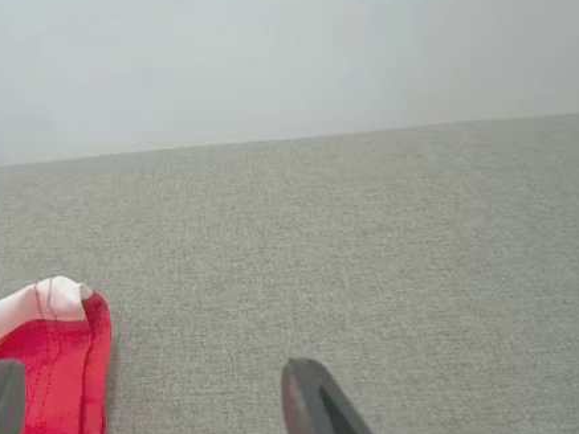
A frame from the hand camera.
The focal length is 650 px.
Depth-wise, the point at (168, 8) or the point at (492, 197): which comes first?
Looking at the point at (168, 8) and the point at (492, 197), the camera sits closer to the point at (492, 197).
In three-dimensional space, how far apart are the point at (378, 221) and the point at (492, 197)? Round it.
A string stretched from the point at (378, 221) to the point at (492, 197) would measure 0.07 m.
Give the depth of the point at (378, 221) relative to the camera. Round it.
Measured from the camera, the point at (378, 221) is 0.33 m away.
